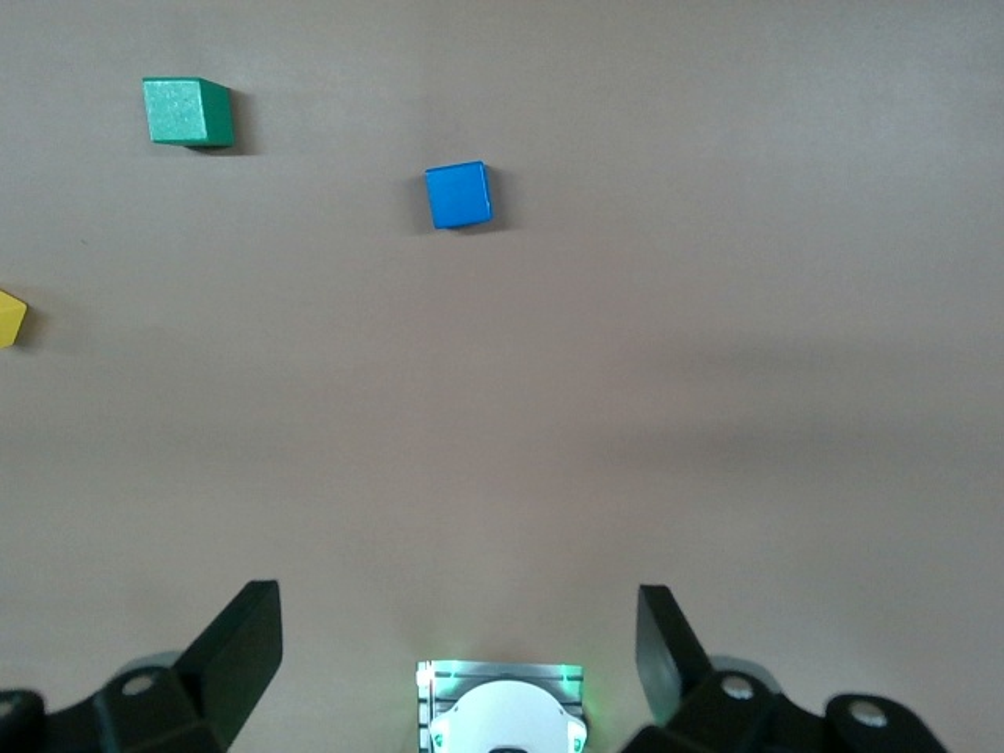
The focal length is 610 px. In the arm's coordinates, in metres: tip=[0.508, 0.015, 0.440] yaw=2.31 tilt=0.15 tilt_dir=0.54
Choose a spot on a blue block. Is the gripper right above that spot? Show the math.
Blue block: pixel (458, 187)
Going straight down, the gripper lands at: (503, 320)
Gap right in the image ≈ -0.033 m
Gap up in the image ≈ 0.122 m
Image right, in the arm's axes = (cos(yaw), sin(yaw)) = (cos(2.31), sin(2.31)) = (-0.674, 0.739)
Image up, in the arm's axes = (-sin(yaw), cos(yaw)) = (-0.739, -0.674)
Move = gap right × image right + gap up × image up = -0.033 × (-0.674, 0.739) + 0.122 × (-0.739, -0.674) = (-0.068, -0.107) m
New position = tip + move = (0.508, 0.015) + (-0.068, -0.107) = (0.440, -0.092) m
Distance to move = √((-0.068)² + (-0.107)²) = 0.127 m
Lined up (within 0.02 m)? 0.127 ≥ 0.02, so no
